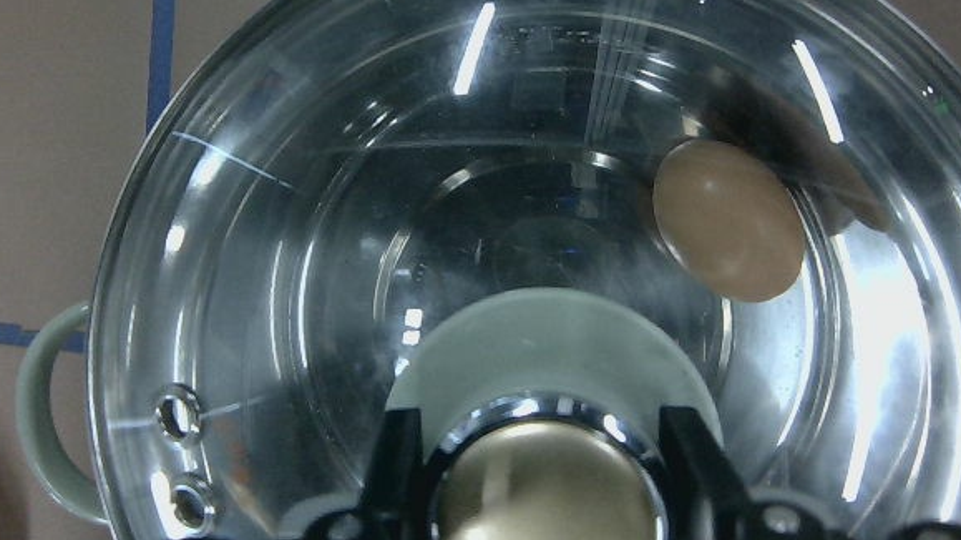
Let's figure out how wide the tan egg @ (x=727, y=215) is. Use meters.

0.057m

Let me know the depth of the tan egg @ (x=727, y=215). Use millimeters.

250mm

